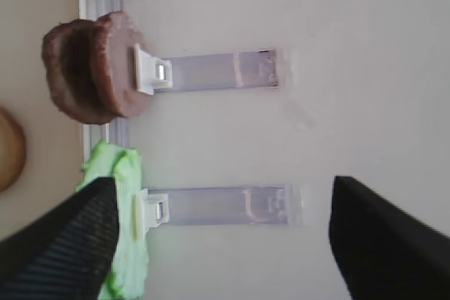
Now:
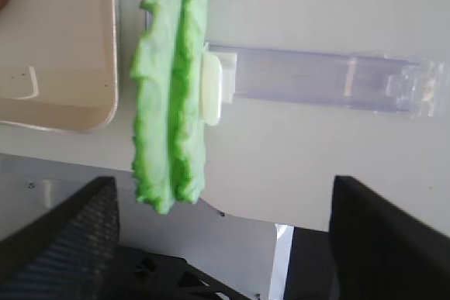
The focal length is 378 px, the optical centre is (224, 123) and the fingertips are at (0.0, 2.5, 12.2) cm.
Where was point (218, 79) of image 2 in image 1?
[143, 209]
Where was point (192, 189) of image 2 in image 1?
[122, 293]
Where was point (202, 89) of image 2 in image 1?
[133, 217]
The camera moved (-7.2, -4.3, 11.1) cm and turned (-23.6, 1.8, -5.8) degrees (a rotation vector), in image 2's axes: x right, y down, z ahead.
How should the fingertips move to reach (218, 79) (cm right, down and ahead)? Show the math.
In image 1: (143, 209)
Lens distortion: small
With the camera's turn undone = (143, 209) rotated by (23.6, -1.8, 5.8) degrees = (130, 42)
Parallax in x = 130 − 218 = -88 px
Pixels from centre = 130 − 224 = -94 px
Depth = (focal length × move right − pixels from centre × move ahead) ÷ parallax = (378 × (-7.2) − (-94) × 11.1) ÷ (-88) = (-2721.6 − (-1043.4)) ÷ (-88) = -1678.2 ÷ (-88) = 19.1 cm
Right of the camera = (x − centre x) × depth ÷ focal length = (218 − 224) × 19.1 ÷ 378 = -0.3 cm
Down from the camera = (y − centre y) × depth ÷ focal length = (79 − 123) × 19.1 ÷ 378 = -2.2 cm
From the fingertips = (right, down, depth) − fingertips = (-0.3, -2.2, 19.1) − (0.0, 2.5, 12.2) = (-0.3, -4.7, 6.9) cm
Between the fingers? no
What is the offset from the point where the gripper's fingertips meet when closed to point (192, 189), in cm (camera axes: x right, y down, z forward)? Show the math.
In image 1: (122, 293)
Lens distortion: small
With the camera's turn undone = (122, 293) rotated by (23.6, -1.8, 5.8) degrees = (110, 117)
Parallax in x = 110 − 192 = -82 px
Pixels from centre = 110 − 224 = -114 px
Depth = (focal length × move right − pixels from centre × move ahead) ÷ parallax = (378 × (-7.2) − (-114) × 11.1) ÷ (-82) = (-2721.6 − (-1265.4)) ÷ (-82) = -1456.2 ÷ (-82) = 17.8 cm
Right of the camera = (x − centre x) × depth ÷ focal length = (192 − 224) × 17.8 ÷ 378 = -1.5 cm
Down from the camera = (y − centre y) × depth ÷ focal length = (189 − 123) × 17.8 ÷ 378 = 3.1 cm
From the fingertips = (right, down, depth) − fingertips = (-1.5, 3.1, 17.8) − (0.0, 2.5, 12.2) = (-1.5, 0.6, 5.6) cm
Between the fingers? no
